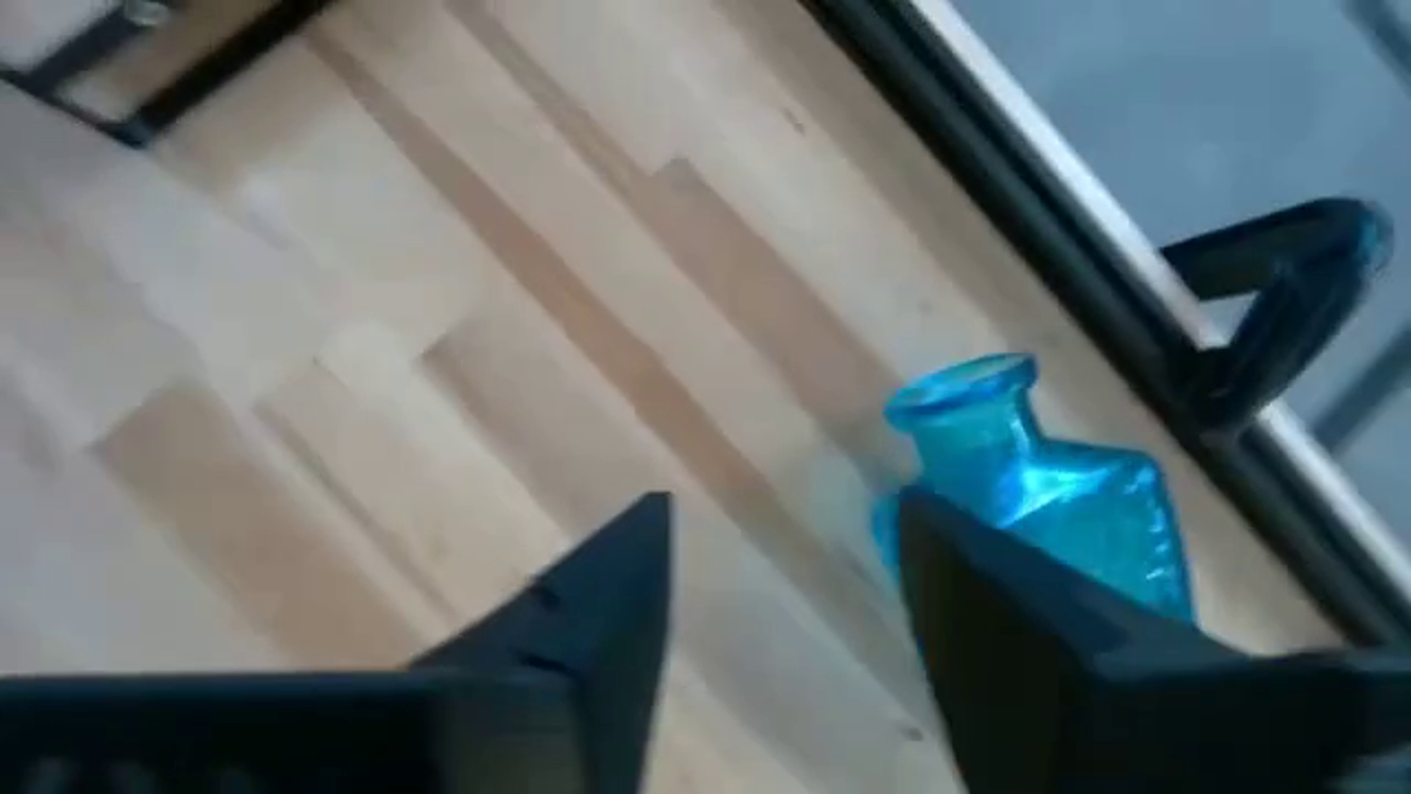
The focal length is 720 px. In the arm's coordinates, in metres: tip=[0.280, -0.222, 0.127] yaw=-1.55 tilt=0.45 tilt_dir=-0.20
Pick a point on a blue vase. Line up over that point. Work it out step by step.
Blue vase: at (1070, 495)
Going straight down, the gripper lands at: (709, 484)
Gap right in the image ≈ 0.087 m
Gap up in the image ≈ 0.000 m
Image right, in the arm's axes = (cos(yaw), sin(yaw)) = (cos(-1.55), sin(-1.55)) = (0.021, -1.000)
Image up, in the arm's axes = (-sin(yaw), cos(yaw)) = (1.000, 0.021)
Move = gap right * image right + gap up * image up = 0.087 * (0.021, -1.000) + 0.000 * (1.000, 0.021) = (0.002, -0.087) m
New position = tip + move = (0.280, -0.222) + (0.002, -0.087) = (0.282, -0.309) m
Distance to move = sqrt(0.002^2 + (-0.087)^2) = 0.087 m
Lined up to begin with (within 0.02 m)? 0.087 >= 0.02, so no
